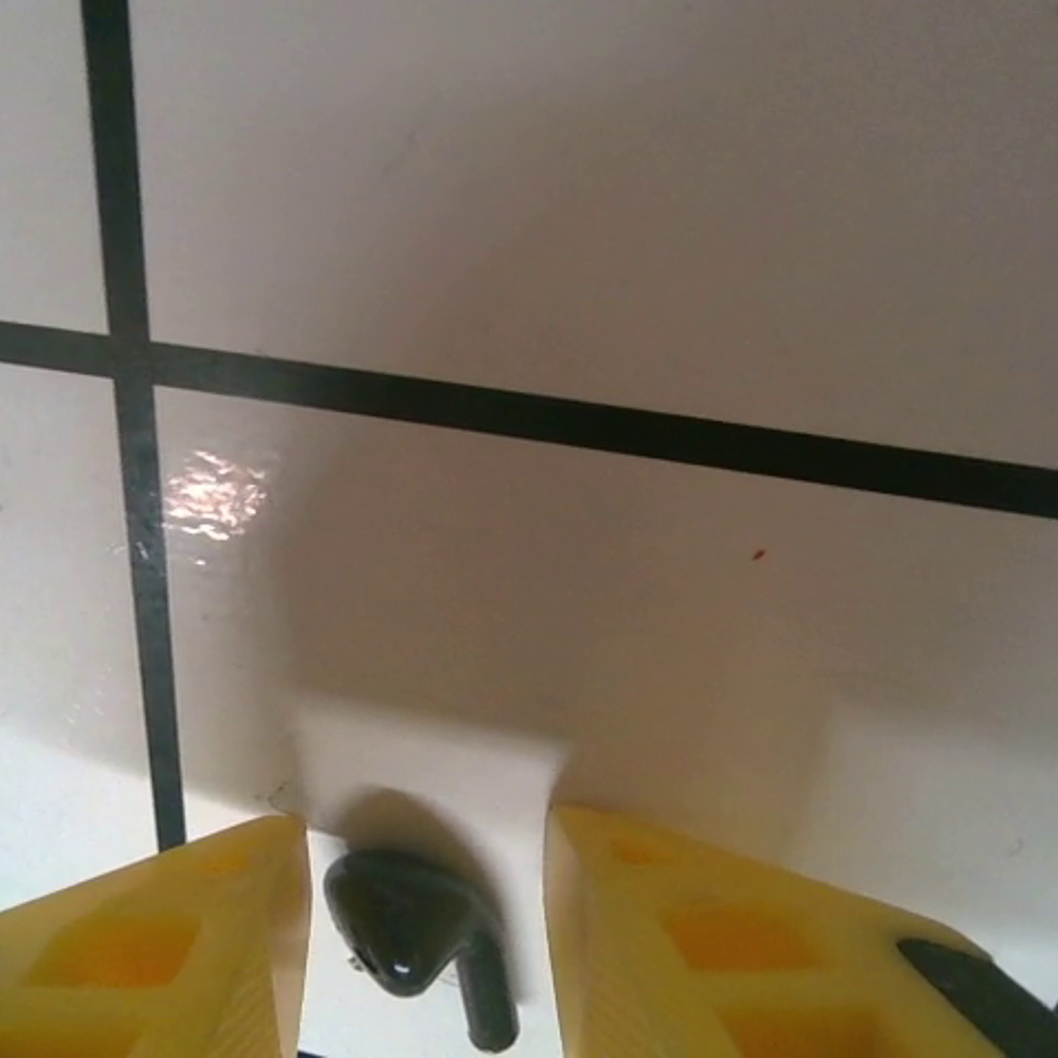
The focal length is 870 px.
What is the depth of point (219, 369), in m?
0.075
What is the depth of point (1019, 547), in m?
0.068
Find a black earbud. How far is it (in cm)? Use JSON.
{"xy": [411, 922], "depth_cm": 9.2}
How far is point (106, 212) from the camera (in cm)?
7.1
